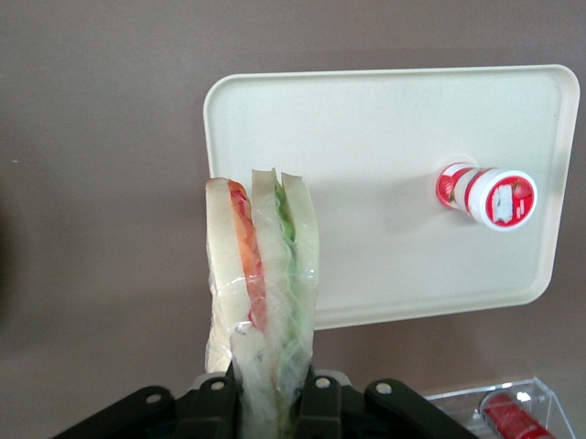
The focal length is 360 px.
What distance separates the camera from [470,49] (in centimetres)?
33.3

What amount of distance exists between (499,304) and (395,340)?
0.131 metres

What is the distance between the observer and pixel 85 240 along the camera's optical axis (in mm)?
336

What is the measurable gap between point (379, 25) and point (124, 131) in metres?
0.247

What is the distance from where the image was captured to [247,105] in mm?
320

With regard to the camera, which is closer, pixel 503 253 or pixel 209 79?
pixel 209 79

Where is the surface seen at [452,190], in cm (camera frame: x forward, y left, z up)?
(33.9, -15.0, 3.3)

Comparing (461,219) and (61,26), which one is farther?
(461,219)

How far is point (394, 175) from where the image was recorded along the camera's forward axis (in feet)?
1.166

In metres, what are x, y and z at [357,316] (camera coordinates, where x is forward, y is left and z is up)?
(0.395, -0.069, -0.103)

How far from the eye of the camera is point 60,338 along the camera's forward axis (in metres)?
0.359

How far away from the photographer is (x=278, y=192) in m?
0.162

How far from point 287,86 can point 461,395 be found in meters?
0.423

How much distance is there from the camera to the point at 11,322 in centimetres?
34.8

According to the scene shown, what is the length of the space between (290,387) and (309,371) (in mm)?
14

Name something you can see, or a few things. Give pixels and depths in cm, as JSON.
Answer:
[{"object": "tray", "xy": [384, 119], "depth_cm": 33.9}, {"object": "sandwich", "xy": [264, 303], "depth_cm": 12.4}]

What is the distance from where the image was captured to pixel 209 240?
0.473ft
